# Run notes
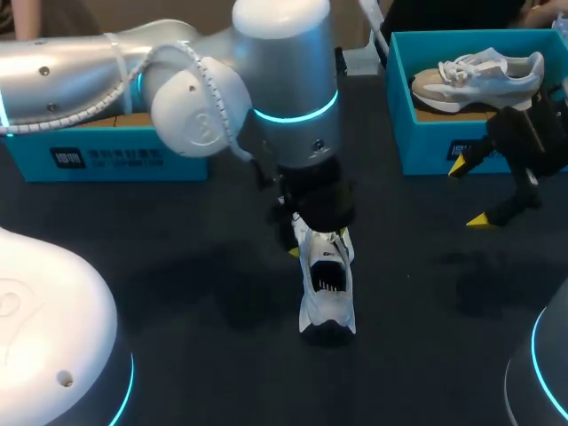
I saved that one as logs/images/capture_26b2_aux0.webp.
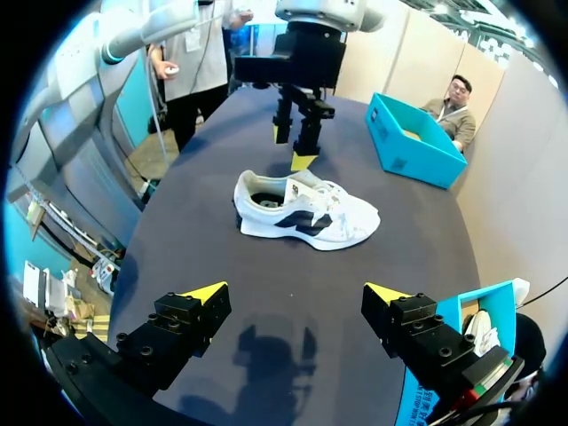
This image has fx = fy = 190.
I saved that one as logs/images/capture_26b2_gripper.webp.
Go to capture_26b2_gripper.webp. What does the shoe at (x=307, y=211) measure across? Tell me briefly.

12.7 cm, roughly.

